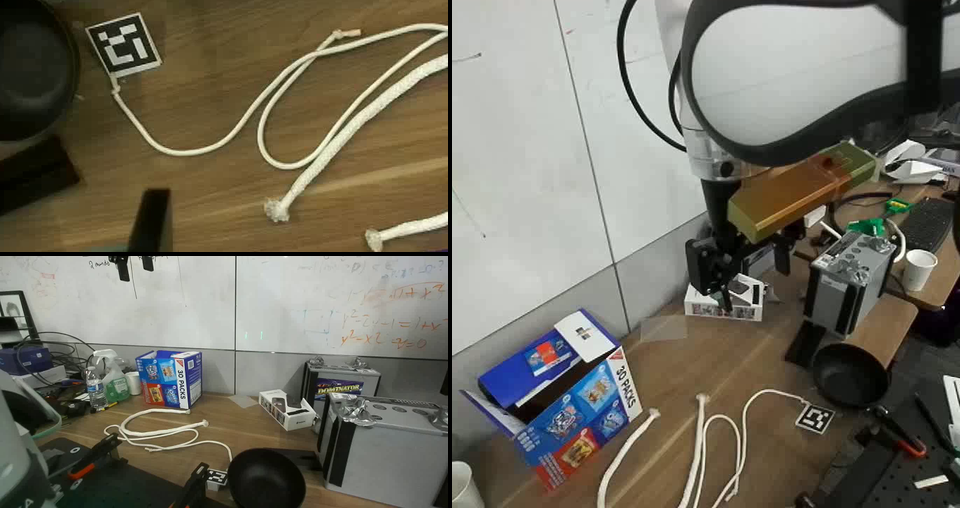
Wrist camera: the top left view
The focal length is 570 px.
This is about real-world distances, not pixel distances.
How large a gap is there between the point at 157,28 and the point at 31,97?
0.589 ft

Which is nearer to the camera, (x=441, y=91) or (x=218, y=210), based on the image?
(x=441, y=91)

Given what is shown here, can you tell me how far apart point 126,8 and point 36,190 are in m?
0.251

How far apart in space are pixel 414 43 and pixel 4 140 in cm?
46.5

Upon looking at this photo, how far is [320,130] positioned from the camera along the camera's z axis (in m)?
0.662

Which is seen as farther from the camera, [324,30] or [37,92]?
[37,92]

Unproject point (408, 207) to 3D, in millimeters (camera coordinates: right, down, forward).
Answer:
(215, 95, 670)

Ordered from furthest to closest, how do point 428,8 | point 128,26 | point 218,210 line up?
point 218,210 → point 128,26 → point 428,8

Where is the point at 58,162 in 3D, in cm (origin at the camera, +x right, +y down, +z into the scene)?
(-20.3, 4.5, 70.0)

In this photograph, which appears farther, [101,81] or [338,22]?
[101,81]

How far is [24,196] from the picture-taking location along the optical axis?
0.714 m

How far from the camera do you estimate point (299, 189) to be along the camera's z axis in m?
0.671

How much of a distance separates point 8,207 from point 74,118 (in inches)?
5.62

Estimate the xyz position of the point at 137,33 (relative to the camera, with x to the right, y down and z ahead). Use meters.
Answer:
(-0.099, -0.106, 0.659)

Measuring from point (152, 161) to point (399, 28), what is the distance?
0.323 m

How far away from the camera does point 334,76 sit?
25.41 inches

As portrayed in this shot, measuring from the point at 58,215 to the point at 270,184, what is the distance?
276mm

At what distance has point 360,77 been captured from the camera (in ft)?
2.107

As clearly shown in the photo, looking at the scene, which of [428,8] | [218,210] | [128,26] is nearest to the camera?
[428,8]

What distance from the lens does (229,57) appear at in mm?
657

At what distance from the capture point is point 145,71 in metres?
0.673

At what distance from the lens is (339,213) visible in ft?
2.240

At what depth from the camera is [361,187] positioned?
0.672m
